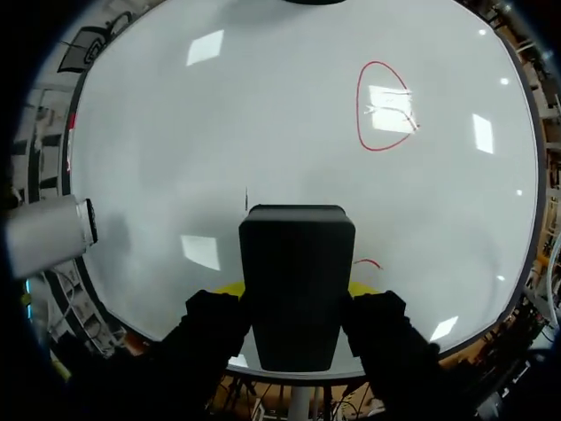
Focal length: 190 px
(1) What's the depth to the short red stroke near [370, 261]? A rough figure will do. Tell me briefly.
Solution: Estimated at 13 centimetres.
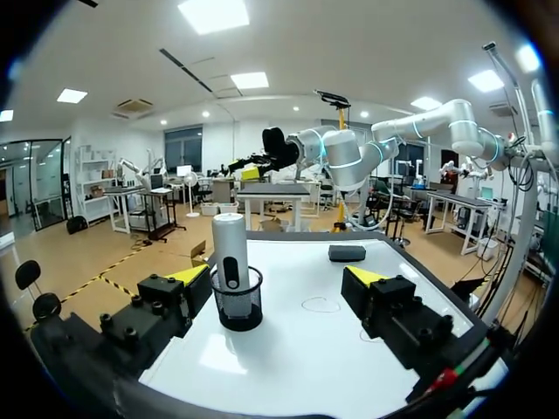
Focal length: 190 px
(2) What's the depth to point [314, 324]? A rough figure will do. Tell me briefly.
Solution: Estimated at 28 centimetres.
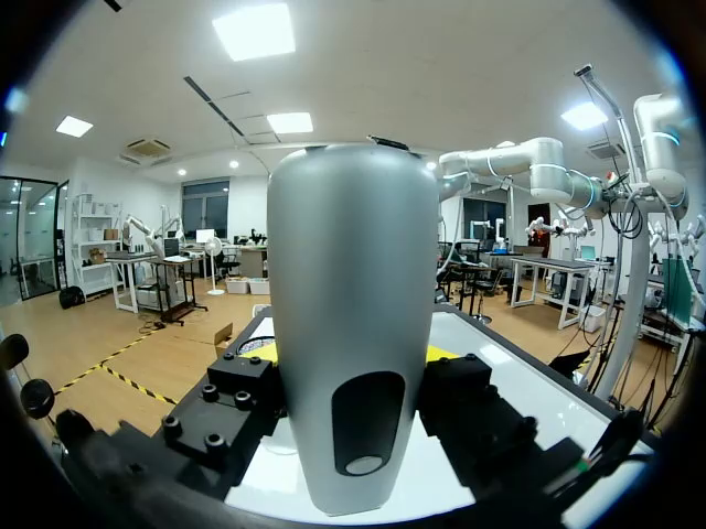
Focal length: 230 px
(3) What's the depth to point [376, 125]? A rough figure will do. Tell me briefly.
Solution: Estimated at 304 centimetres.
